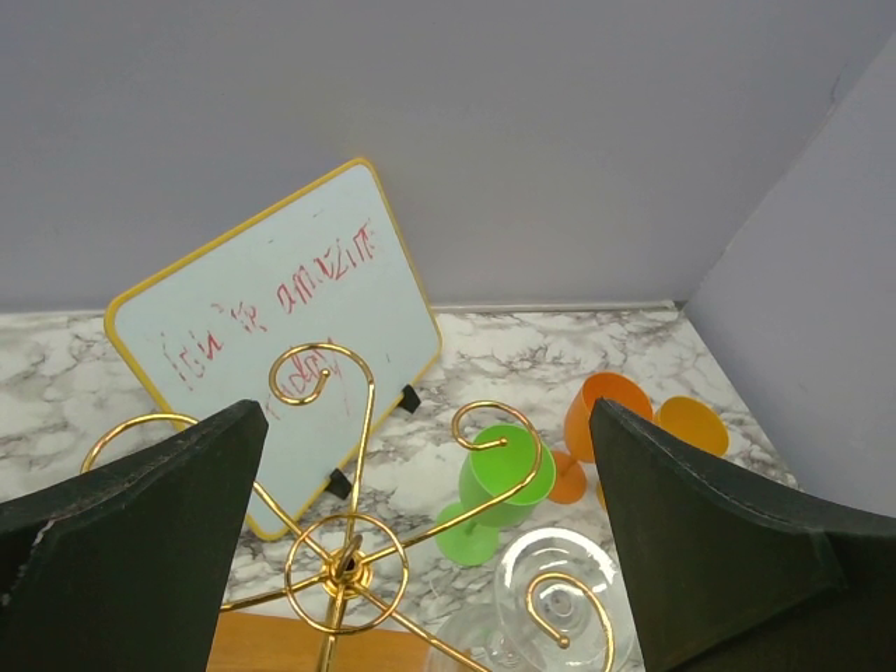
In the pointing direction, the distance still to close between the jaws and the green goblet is 163 millimetres.
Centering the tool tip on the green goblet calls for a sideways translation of 44 millimetres right.
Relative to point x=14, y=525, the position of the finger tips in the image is higher.
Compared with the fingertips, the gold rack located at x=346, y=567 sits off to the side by 43 millimetres left.
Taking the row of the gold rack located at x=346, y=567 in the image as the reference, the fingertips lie above it.
